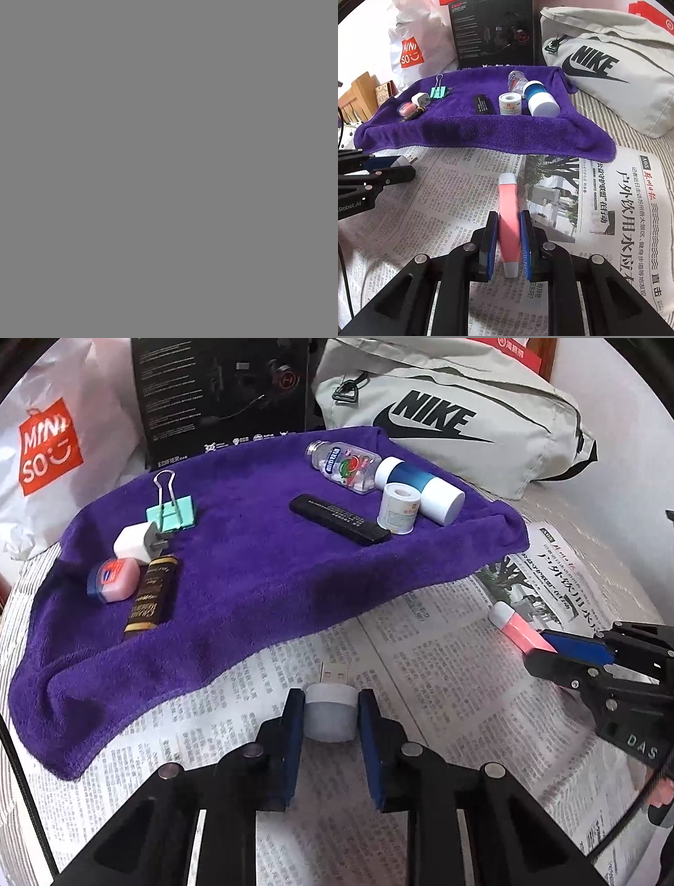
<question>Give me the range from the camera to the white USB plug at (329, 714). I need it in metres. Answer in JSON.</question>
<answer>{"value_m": 0.104}</answer>
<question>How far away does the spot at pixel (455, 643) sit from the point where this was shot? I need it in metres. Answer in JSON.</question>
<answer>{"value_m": 0.152}</answer>
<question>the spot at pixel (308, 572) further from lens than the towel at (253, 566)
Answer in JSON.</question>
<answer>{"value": false}</answer>
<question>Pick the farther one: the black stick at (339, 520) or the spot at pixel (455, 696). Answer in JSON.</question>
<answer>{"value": "black stick at (339, 520)"}</answer>
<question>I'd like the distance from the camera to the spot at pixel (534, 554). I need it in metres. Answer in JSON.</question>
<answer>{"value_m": 0.216}</answer>
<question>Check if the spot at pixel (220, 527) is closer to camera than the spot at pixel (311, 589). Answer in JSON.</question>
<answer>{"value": false}</answer>
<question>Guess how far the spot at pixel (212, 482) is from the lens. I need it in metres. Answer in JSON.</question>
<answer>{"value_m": 0.231}</answer>
